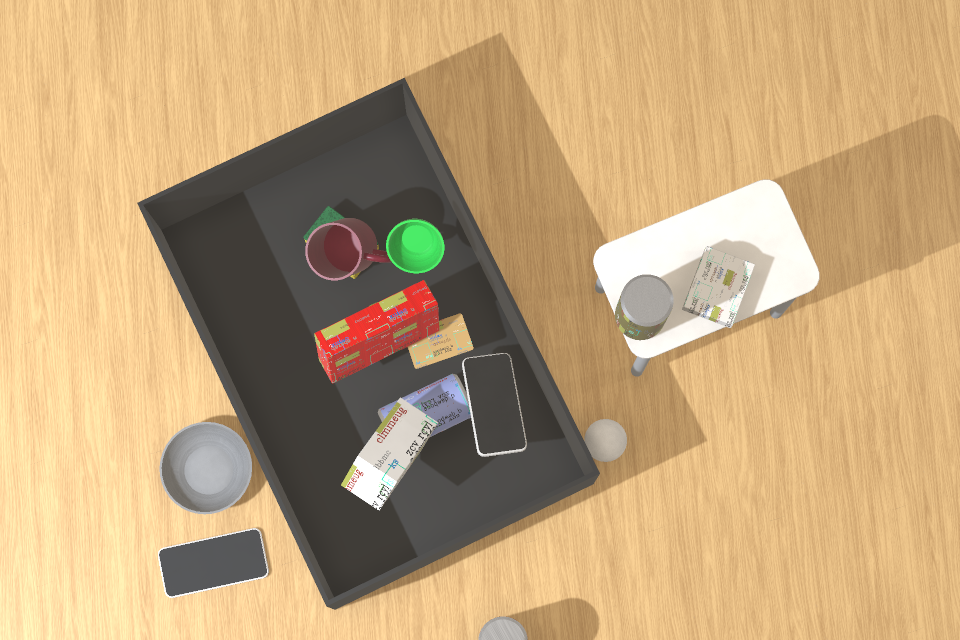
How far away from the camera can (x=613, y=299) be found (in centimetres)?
278.5

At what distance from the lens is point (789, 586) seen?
2973 millimetres

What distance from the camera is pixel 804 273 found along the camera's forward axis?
279.0 cm

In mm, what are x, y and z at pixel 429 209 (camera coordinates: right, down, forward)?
(-72, -158, 3055)

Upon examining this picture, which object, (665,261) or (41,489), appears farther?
(41,489)

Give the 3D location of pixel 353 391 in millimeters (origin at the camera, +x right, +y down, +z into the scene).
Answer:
(-178, 101, 3013)

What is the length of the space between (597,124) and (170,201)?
0.622m

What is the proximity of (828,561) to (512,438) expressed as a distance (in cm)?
47.6

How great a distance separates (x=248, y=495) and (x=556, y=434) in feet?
1.442

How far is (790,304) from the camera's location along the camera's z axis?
115.02 inches

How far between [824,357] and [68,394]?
42.06 inches

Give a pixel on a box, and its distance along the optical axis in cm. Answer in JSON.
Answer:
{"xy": [389, 453], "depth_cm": 282.3}

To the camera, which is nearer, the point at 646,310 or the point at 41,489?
the point at 646,310

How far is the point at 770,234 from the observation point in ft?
9.182

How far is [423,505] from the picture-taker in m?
2.988

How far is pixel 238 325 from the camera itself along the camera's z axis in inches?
119.23

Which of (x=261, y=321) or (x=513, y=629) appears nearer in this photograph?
(x=513, y=629)

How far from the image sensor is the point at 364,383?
9.892 feet
